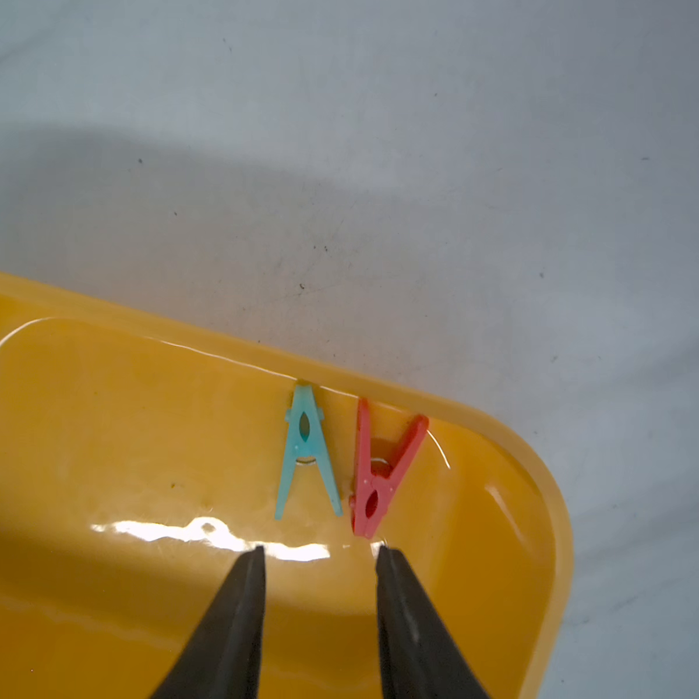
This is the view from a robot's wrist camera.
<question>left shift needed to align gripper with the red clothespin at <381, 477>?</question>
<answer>No</answer>
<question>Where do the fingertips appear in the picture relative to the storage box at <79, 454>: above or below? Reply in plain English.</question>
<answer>The fingertips appear below the storage box at <79, 454> in the picture.</answer>
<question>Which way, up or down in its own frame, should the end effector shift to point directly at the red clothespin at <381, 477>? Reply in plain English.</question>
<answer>To aim directly at the red clothespin at <381, 477>, the end effector must shift, in its own frame, down.</answer>
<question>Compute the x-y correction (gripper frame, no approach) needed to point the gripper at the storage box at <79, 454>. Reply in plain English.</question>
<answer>To line the gripper up with the storage box at <79, 454> in its own frame, it should move 10.9 cm to the left and 2.8 cm down.</answer>
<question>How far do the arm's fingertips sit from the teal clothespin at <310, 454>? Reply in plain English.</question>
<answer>From the end effector fingertips to the teal clothespin at <310, 454> it is 7.6 cm.</answer>
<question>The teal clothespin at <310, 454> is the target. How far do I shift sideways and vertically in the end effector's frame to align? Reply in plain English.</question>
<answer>Aligning the claw with the teal clothespin at <310, 454> in the gripper's frame takes 0.7 cm to the left and 2.6 cm down.</answer>
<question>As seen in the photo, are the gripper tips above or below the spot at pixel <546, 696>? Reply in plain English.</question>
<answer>The gripper tips appear above the spot at pixel <546, 696> in the photo.</answer>
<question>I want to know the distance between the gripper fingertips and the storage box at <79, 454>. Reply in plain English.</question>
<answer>From the fingertips, the distance to the storage box at <79, 454> comes to 13.4 cm.</answer>
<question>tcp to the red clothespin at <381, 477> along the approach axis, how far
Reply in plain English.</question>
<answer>Projected onto the approach axis, the distance from the fingertips to the red clothespin at <381, 477> comes to 6.4 cm.</answer>
